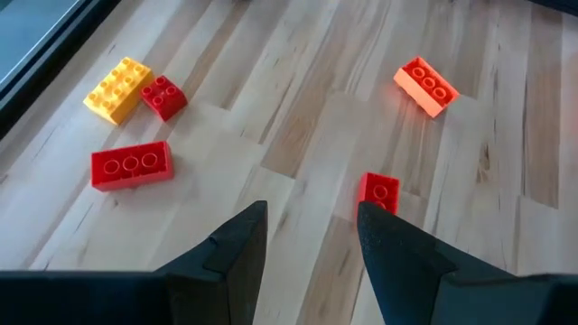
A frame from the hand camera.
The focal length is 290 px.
Input: By how much, and which way, is the small red block at (377, 185) off to the side of the gripper? [centimetres] A rough figure will do. Digits only. Count right as positive.
Output: 7
Input: By how much, and which way, is the yellow-orange block at (111, 100) off to the side of the gripper? [centimetres] A rough figure will do. Digits only. Count right as positive.
Output: -19
Input: By how much, and which way, is the orange block at (422, 82) off to the side of the gripper? [centimetres] A rough figure will do. Digits only. Use signs: + is right.
Output: 13
Input: Report the distance the small red block at (377, 185) lies ahead of the fingertips along the gripper's heading. [centimetres] A rough figure will do. Digits only.
Output: 15
Input: Ignoring left-right and up-down, how far ahead of the fingers along the gripper's pointing direction is the orange block at (422, 82)? [centimetres] A rough figure will do. Digits only.
Output: 24
Input: In the picture from the camera on the wrist, what's the up/down difference between the orange block at (422, 82) and the gripper's direction line? [centimetres] A rough figure will do. Digits only. Use signs: + is down.
Output: -3
Input: As the gripper's camera sees it, which way, up or down, to aim at the yellow-orange block at (111, 100)?
Output: up
